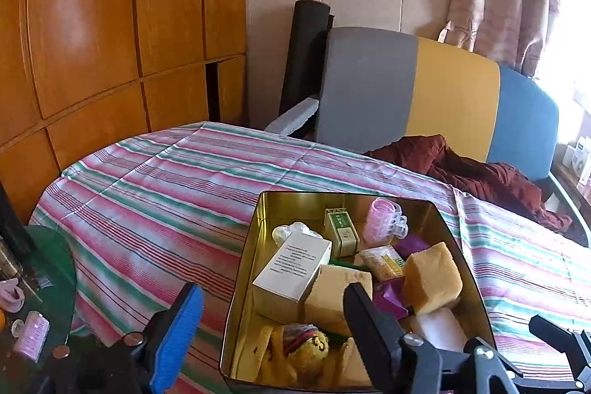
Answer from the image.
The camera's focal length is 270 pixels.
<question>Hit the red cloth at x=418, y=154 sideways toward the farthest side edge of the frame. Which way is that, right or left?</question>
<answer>left</answer>
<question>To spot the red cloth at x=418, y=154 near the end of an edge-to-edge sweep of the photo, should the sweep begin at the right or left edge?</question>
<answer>left</answer>
